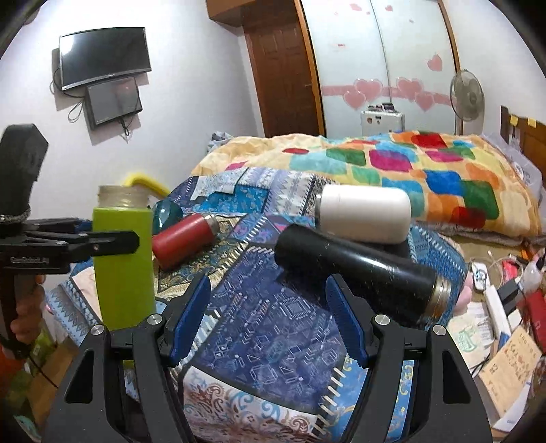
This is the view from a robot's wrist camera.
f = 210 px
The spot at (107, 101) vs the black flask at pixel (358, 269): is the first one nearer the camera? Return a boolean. False
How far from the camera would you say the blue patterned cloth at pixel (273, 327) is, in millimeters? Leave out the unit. 213
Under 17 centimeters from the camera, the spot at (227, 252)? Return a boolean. False
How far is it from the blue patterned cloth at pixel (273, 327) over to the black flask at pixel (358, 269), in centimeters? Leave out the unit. 11.0
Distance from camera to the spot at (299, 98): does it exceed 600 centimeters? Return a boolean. False
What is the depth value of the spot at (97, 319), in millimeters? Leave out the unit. 234
